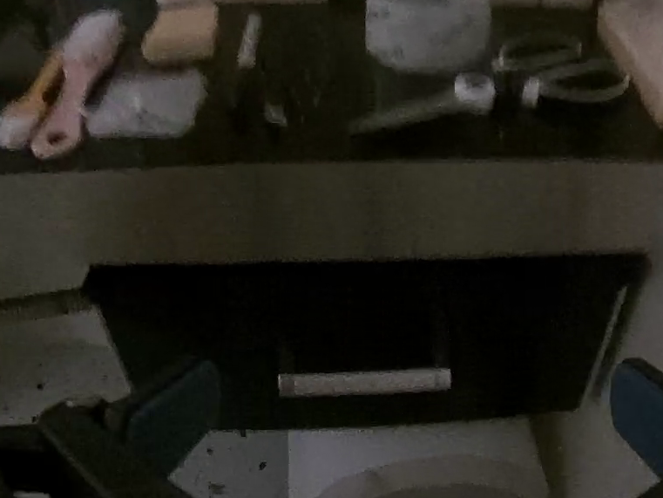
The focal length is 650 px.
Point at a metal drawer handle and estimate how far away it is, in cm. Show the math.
Pixel: (427, 379)
Opposite edges: (278, 385), (451, 379)
Size in the image = √((451 − 278)² + (385 − 379)²) = 173 px
True size ≈ 14.1 cm
Depth = focal length × true size ÷ size in the image = 650 × 14.1 ÷ 173 = 53.0 cm
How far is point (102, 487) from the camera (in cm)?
6.6
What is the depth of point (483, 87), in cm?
37.2
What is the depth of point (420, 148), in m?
0.340
